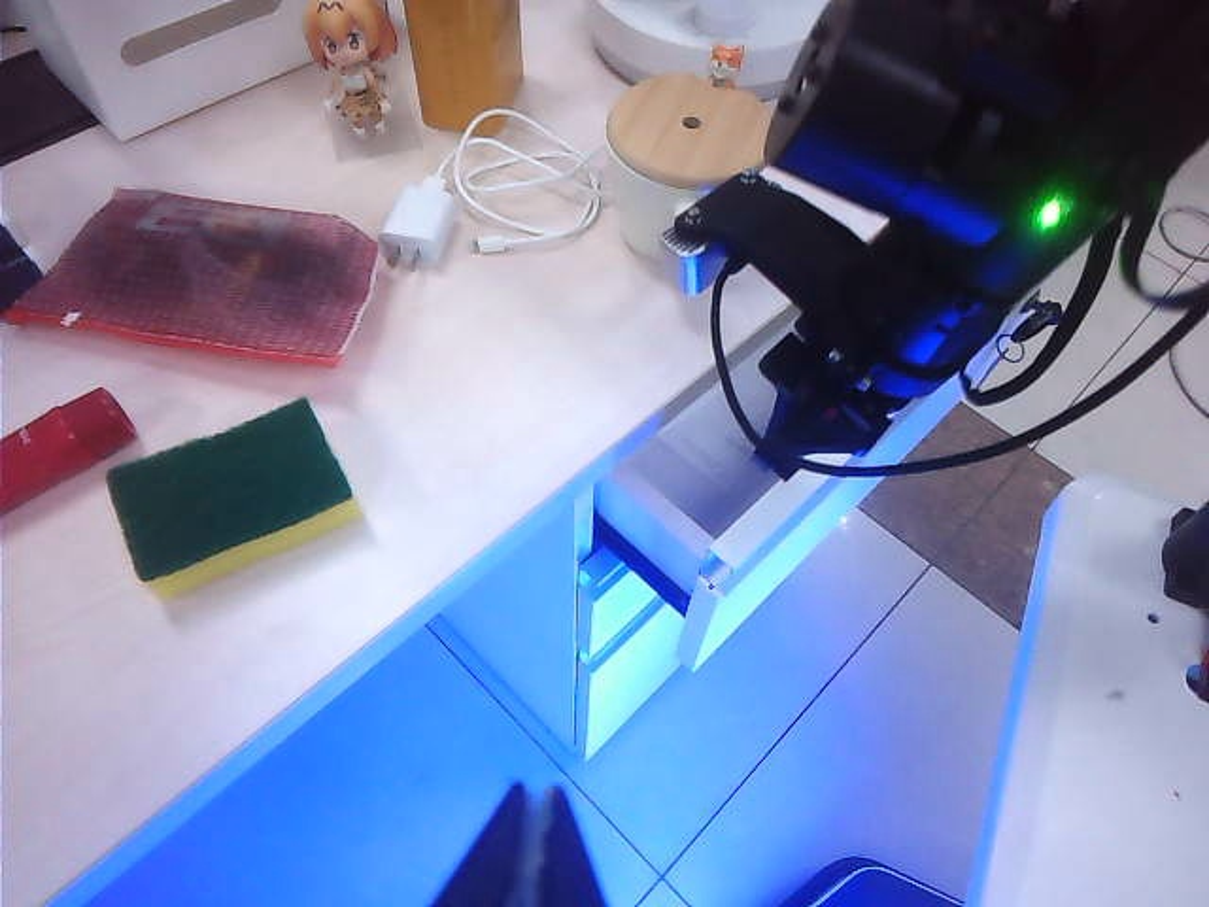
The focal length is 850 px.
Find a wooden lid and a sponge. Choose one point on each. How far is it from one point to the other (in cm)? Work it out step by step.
Wooden lid: at (682, 131), depth ≈ 52.0 cm
Sponge: at (212, 505), depth ≈ 42.0 cm
Offset in the image plane ≈ 32.3 cm
Depth offset = 52.0 − 42.0 = 10.0 cm
Total distance = √(offset in the image plane² + depth offset²) = √(32.3² + 10.0²) = 33.8 cm
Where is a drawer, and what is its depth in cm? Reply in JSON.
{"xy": [715, 562], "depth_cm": 49.5}
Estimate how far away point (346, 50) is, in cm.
56.3
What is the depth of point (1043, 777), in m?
0.41
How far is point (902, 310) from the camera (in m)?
0.32
